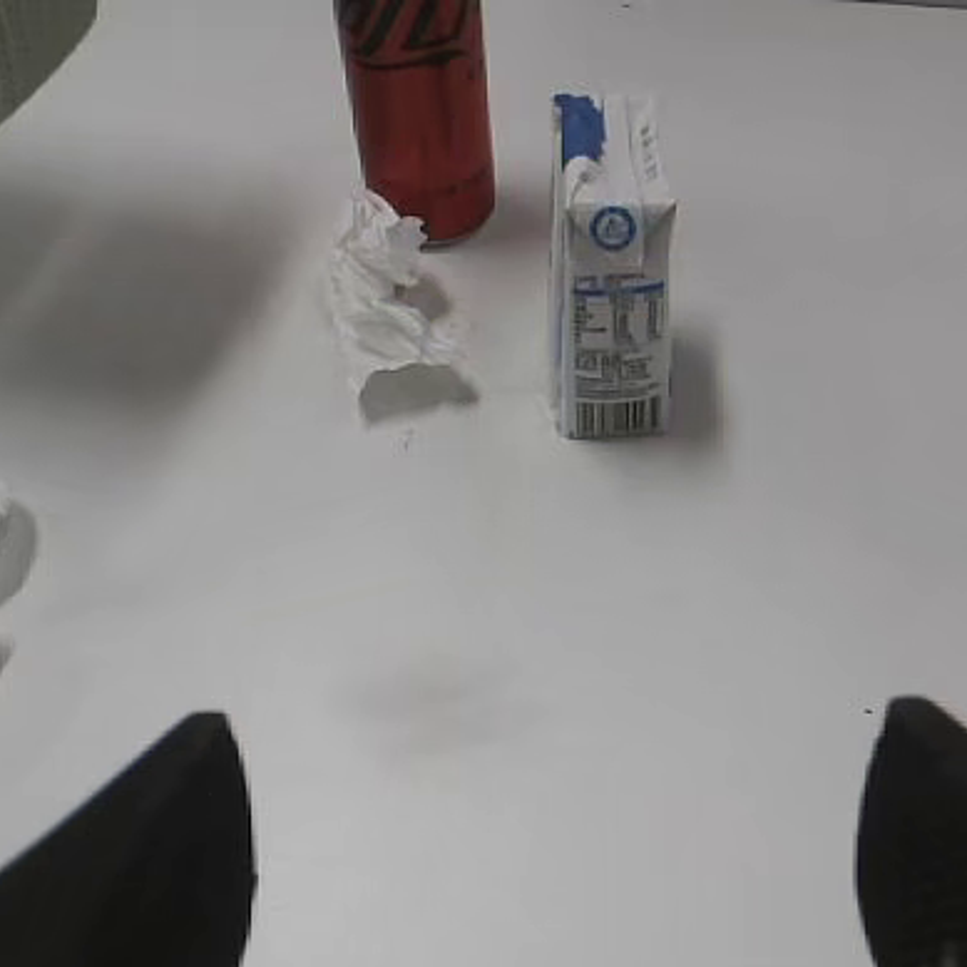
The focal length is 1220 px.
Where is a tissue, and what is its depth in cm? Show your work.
Pixel: (384, 334)
Endpoints: (331, 301), (419, 276)
Apparent span = √((419 - 331)² + (301 - 276)²) = 91 px
Actual span ≈ 3.6 cm
Depth = focal length · actual span / apparent span = 1220 · 3.6 / 91 = 48.3 cm
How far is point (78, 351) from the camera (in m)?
0.489
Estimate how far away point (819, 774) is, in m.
0.372
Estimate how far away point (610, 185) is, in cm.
38.6
